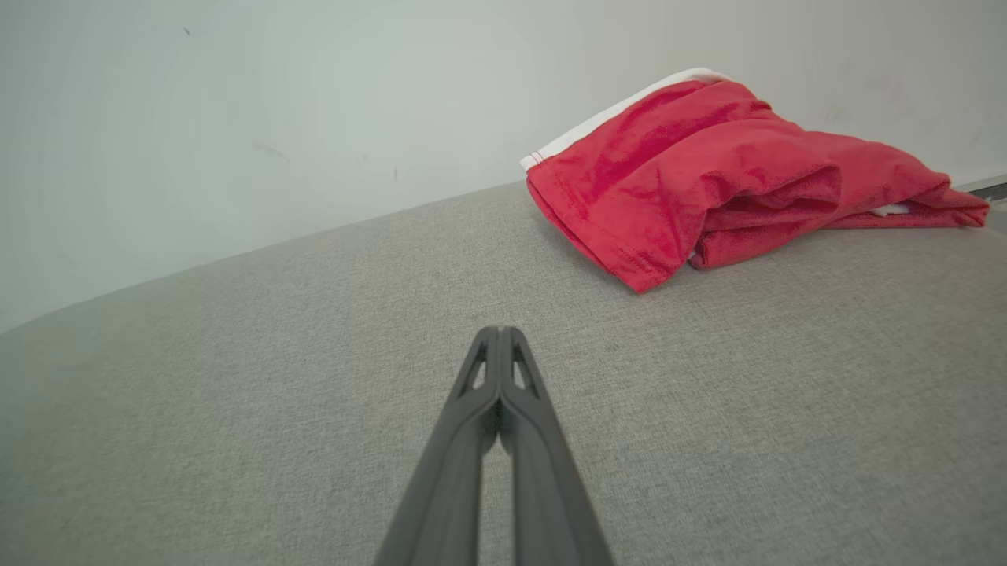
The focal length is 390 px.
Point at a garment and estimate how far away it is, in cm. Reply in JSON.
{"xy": [707, 181], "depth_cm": 20.1}
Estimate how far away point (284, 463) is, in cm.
19.5
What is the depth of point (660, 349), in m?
0.197
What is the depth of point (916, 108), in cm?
61.7
